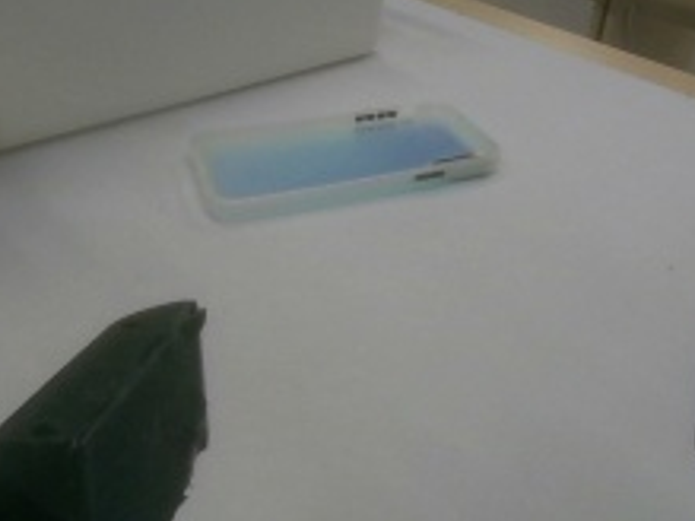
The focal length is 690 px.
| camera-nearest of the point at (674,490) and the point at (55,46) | point at (674,490) |
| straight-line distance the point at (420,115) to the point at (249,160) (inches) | 4 |
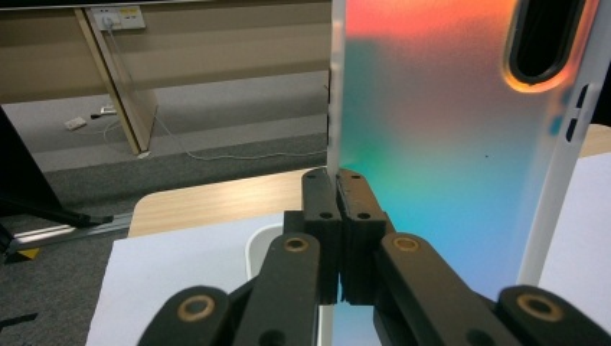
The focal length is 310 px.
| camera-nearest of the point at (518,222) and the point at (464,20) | point at (464,20) |
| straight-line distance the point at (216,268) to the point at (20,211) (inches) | 44 |
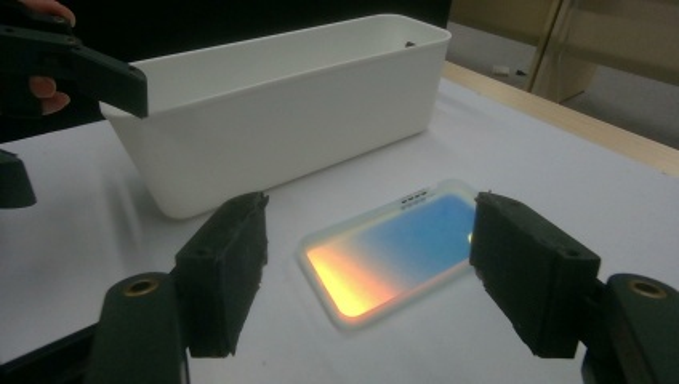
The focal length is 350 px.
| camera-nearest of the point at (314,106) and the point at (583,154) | point at (314,106) |
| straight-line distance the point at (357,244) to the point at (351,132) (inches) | 4 |
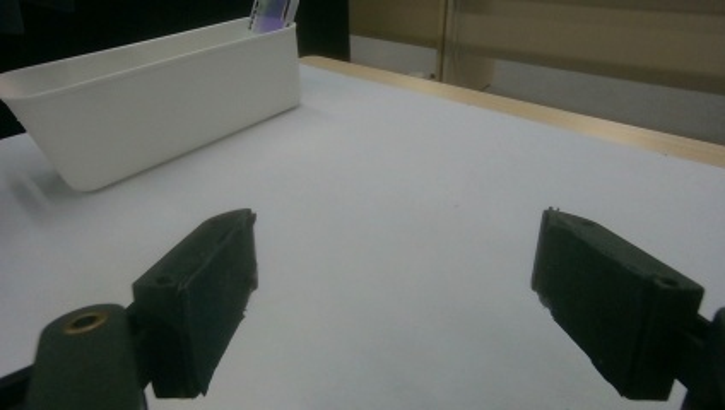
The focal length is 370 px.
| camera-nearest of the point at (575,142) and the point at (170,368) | point at (170,368) |
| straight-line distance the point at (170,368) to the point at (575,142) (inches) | 15 |
